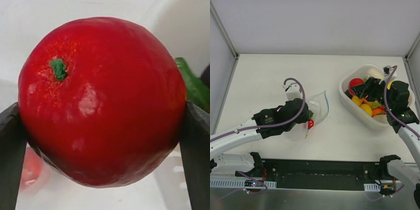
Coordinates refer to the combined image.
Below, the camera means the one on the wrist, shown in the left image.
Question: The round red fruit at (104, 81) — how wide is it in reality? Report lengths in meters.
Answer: Roughly 0.069 m

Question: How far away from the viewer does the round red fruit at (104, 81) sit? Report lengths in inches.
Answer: Roughly 4.3 in

